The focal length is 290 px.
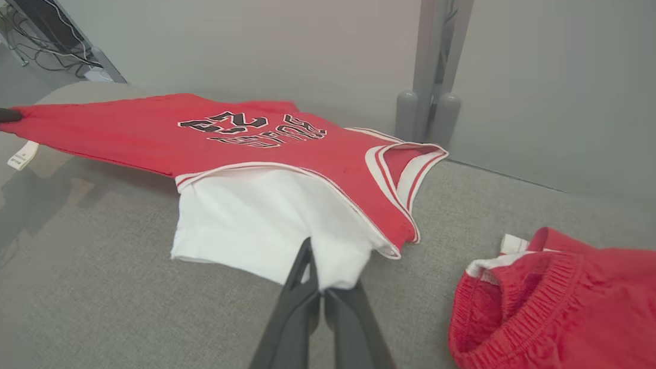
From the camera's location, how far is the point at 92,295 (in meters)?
0.256

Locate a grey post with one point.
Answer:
(434, 51)

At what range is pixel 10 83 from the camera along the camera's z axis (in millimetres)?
1282

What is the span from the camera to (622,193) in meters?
0.472

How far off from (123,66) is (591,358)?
107.9 centimetres

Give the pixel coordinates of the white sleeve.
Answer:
(259,223)

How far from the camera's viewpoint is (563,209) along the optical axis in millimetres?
252

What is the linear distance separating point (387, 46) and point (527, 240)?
0.385 m

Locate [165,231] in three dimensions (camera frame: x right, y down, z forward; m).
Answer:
(-0.167, 0.048, 0.290)

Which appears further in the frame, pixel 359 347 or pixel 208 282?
pixel 208 282

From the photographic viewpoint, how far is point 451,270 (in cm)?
22.3

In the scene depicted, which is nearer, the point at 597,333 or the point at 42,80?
the point at 597,333

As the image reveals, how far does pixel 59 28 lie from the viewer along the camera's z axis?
3.819 feet

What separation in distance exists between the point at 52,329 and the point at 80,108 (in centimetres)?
24.0

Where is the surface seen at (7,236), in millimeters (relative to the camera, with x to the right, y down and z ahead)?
(-386, 61, 322)

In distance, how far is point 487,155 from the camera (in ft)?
1.798

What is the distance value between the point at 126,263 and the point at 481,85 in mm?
534

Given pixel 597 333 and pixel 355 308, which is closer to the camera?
pixel 355 308

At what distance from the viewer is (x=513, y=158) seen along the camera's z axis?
1.736ft
